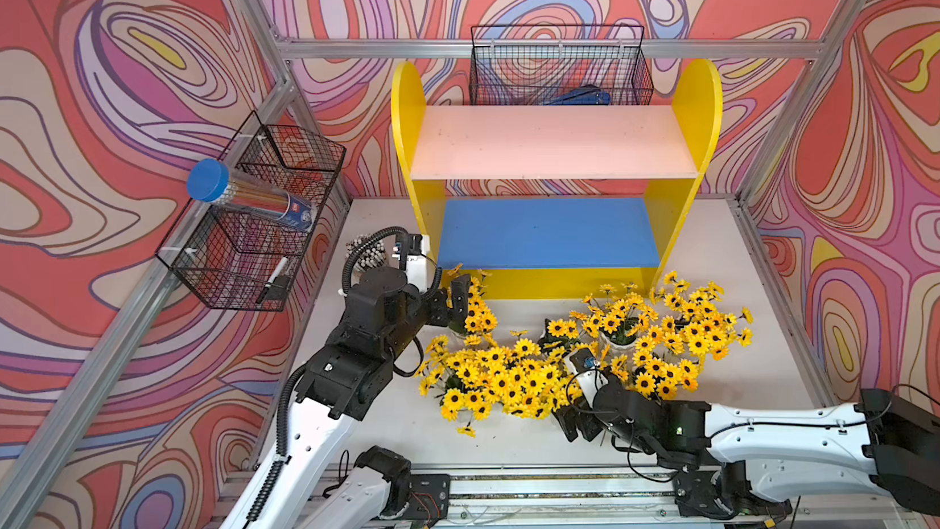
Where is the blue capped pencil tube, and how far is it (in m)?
(209, 180), 0.640 m
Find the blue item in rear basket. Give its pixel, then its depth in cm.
(592, 94), 87.8 cm
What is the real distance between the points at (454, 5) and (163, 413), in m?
0.886
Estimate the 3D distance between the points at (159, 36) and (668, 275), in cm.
98.1
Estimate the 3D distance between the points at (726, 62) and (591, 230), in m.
0.495
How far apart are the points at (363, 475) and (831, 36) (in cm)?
121.4
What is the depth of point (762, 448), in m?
0.509
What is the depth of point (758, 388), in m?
0.883
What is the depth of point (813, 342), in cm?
98.0
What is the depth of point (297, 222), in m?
0.778
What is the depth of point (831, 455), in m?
0.461
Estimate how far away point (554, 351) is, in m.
0.794
